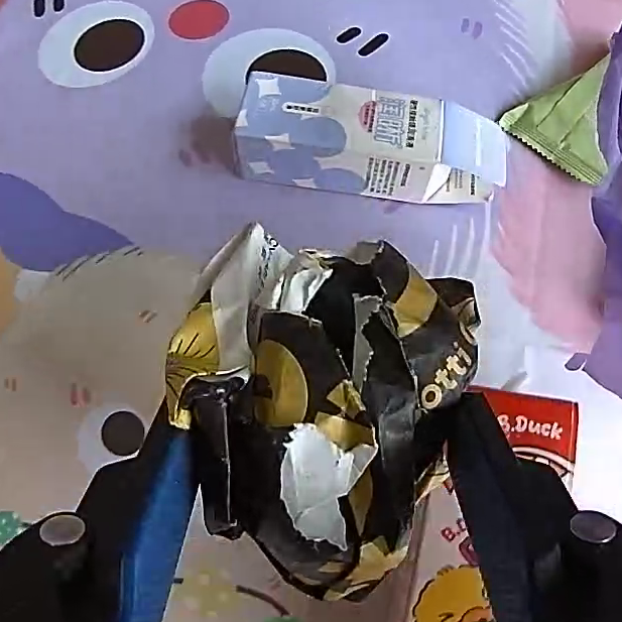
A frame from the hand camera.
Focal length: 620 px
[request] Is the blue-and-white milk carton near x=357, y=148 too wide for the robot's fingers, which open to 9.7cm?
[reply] Nope
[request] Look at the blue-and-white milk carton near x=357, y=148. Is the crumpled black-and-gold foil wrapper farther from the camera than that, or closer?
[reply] closer
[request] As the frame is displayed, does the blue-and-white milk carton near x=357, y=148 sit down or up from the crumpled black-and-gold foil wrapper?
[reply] up
